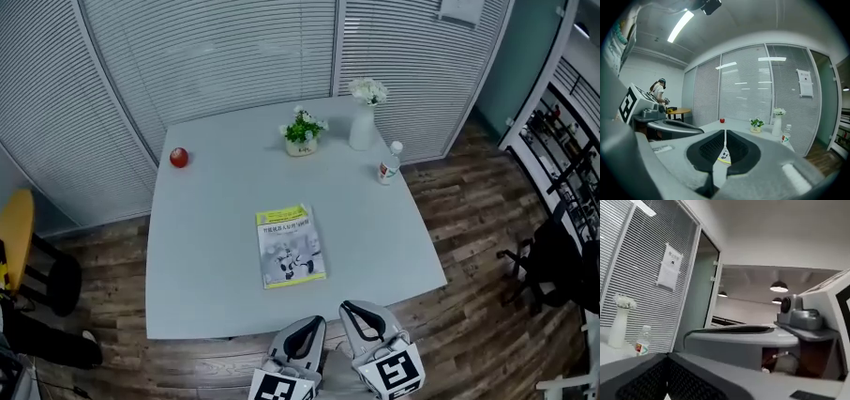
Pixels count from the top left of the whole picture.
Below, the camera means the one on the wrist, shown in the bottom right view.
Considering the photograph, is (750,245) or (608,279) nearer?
(608,279)

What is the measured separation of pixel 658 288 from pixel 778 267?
2.201 metres

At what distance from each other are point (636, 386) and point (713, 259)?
9.560 ft

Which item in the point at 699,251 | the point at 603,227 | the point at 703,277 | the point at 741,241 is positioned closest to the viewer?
the point at 603,227

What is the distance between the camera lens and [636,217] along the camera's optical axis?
96.4 cm

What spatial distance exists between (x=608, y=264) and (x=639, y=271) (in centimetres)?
33.0

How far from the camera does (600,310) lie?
772mm

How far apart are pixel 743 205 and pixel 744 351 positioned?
3679 millimetres

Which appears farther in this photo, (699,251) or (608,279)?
(699,251)

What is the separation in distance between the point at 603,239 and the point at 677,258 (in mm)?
941

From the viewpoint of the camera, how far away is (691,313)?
2.487 meters

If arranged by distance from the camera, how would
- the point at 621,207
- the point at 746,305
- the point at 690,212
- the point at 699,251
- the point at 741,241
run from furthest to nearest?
the point at 746,305, the point at 741,241, the point at 699,251, the point at 690,212, the point at 621,207

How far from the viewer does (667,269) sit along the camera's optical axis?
1.459m

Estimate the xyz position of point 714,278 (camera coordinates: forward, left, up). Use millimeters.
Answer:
(2832, 200, 441)

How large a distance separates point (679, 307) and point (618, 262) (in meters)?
1.053

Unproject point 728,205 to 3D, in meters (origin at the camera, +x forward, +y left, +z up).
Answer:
(3.012, -0.235, 2.248)

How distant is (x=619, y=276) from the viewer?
0.910m

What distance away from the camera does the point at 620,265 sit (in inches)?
35.52

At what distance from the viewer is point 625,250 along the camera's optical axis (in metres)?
0.926

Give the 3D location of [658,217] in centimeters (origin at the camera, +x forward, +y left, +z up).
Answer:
(122.4, 66.0, 91.4)

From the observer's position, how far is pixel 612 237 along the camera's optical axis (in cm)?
77.9

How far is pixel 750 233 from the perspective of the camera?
292.8 cm

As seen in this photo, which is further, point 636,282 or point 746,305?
point 746,305
